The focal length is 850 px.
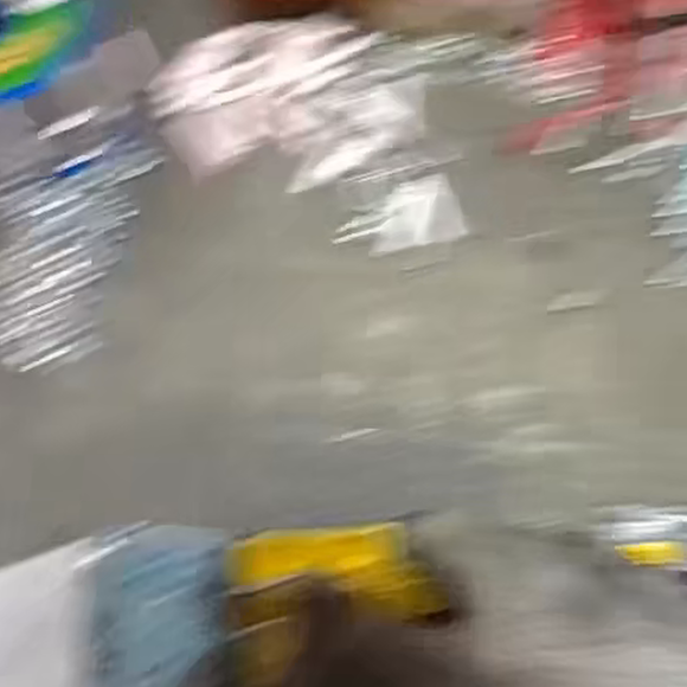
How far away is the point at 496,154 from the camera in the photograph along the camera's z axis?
336 millimetres

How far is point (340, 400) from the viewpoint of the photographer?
32.5cm

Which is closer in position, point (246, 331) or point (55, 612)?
point (55, 612)

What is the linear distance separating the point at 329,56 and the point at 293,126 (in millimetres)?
32

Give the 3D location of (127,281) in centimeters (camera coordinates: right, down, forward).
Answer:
(-8.2, -2.4, 32.8)

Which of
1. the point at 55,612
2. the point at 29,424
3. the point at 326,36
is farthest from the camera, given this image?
the point at 326,36

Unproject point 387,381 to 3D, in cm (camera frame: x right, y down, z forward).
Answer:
(1.7, 1.5, 32.5)

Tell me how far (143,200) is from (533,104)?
15.8cm

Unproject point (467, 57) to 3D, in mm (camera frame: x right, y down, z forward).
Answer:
(50, -115, 342)

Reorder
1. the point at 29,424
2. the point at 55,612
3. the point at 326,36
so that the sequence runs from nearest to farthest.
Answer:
the point at 55,612, the point at 29,424, the point at 326,36

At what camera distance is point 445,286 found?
1.081ft

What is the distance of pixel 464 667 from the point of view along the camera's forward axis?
23.0 cm

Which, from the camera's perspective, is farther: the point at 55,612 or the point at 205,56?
the point at 205,56

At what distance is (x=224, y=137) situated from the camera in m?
0.338

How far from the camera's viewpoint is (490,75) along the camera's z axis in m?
0.342

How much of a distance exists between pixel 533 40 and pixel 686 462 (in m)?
0.177

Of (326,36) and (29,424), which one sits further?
(326,36)

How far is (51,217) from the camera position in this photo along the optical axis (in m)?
0.329

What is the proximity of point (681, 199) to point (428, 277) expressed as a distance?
10.6 centimetres

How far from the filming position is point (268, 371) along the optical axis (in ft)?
1.071

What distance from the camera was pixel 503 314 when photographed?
328 mm

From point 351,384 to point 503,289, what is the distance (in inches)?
2.74

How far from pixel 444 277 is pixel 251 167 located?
87mm
